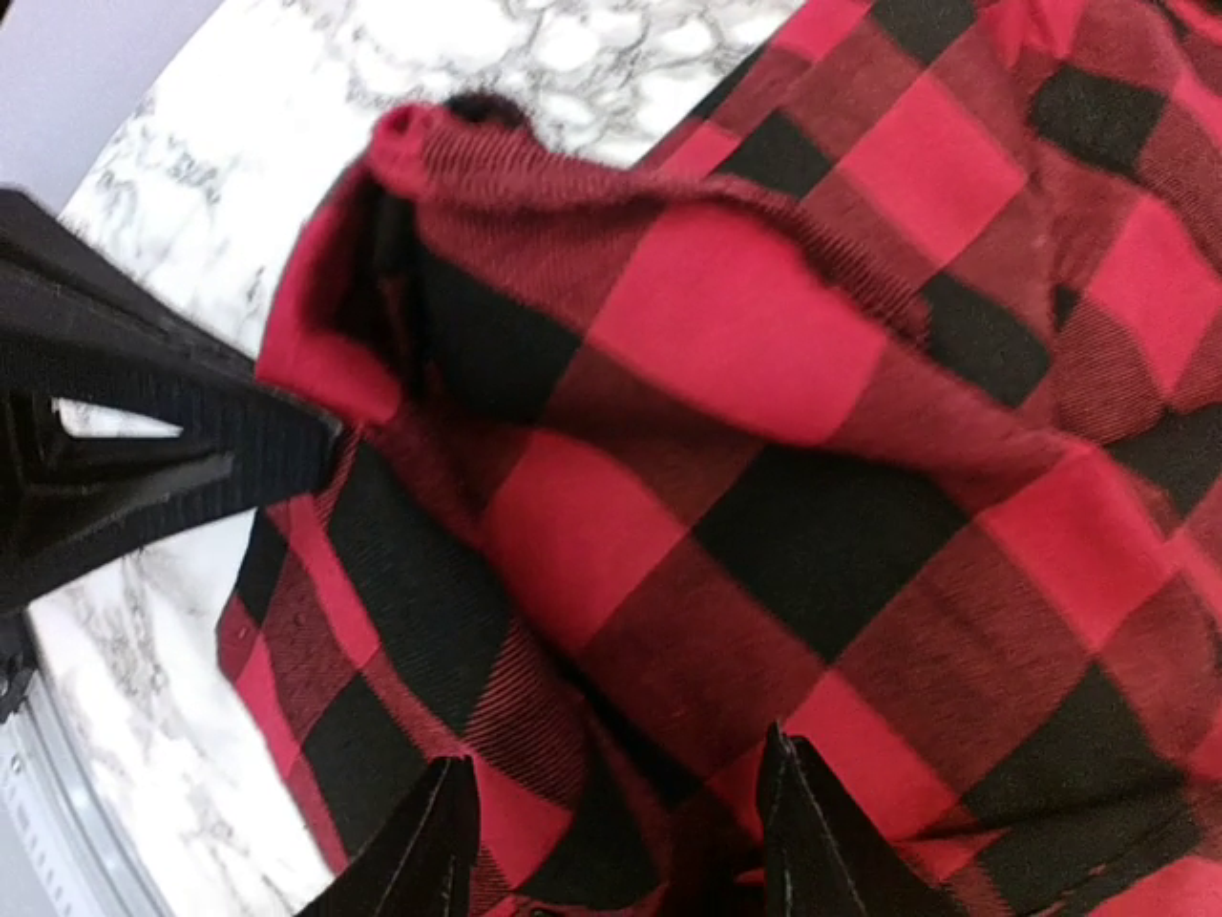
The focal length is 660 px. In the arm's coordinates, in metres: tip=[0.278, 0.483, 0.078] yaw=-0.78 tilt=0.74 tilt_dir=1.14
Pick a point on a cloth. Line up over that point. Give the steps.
Cloth: pixel (808, 421)
Going straight down, the gripper lands at: (654, 741)
Error right in the image ≈ 0.034 m
Error up in the image ≈ 0.056 m
Image right, in the arm's axes = (cos(yaw), sin(yaw)) = (cos(-0.78), sin(-0.78)) = (0.711, -0.703)
Image up, in the arm's axes = (-sin(yaw), cos(yaw)) = (0.703, 0.711)
Move = error right × image right + error up × image up = 0.034 × (0.711, -0.703) + 0.056 × (0.703, 0.711) = (0.064, 0.016) m
Target = tip + move = (0.278, 0.483) + (0.064, 0.016) = (0.342, 0.499) m
Distance to move = √(0.064² + 0.016²) = 0.066 m
Lined up already (within 0.02 m)? 0.066 ≥ 0.02, so no
